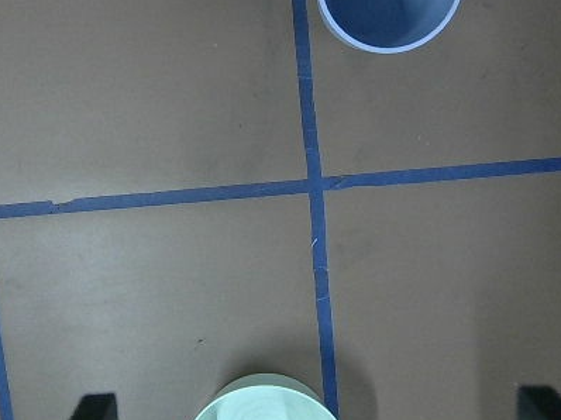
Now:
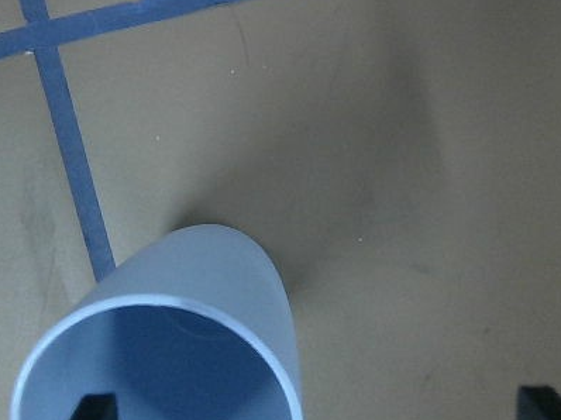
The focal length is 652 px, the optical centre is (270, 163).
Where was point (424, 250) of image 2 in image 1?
out of view
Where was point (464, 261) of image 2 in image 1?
[513, 3]
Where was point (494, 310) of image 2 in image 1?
[527, 36]
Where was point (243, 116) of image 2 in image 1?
out of view
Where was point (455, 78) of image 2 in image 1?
out of view
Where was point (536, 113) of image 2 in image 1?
out of view
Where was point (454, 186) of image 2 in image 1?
out of view
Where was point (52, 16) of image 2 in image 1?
out of view
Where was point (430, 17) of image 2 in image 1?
out of view
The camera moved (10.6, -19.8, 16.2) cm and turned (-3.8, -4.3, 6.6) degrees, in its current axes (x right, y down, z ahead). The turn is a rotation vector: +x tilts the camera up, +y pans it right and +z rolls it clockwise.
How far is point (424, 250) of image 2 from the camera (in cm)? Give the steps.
Match in image 1: out of view, so can't triangulate
Depth by eye ≈ 26.2 cm
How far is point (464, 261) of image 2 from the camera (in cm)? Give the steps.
Match in image 1: (513, 3)
Lens distortion: small
Corrected for the turn = (513, 3) rotated by (3.8, 4.3, -6.6) degrees = (552, -81)
Parallax in y = -81 - 261 = -342 px
Pixels from centre = -81 - 163 = -244 px
Depth = (focal length * move down - pixels from centre * move ahead) / parallax = (652 * (-19.8) - (-244) * 16.2) / (-342) = (-12909.6 - (-3952.8)) / (-342) = -8956.8 / (-342) = 26.2 cm
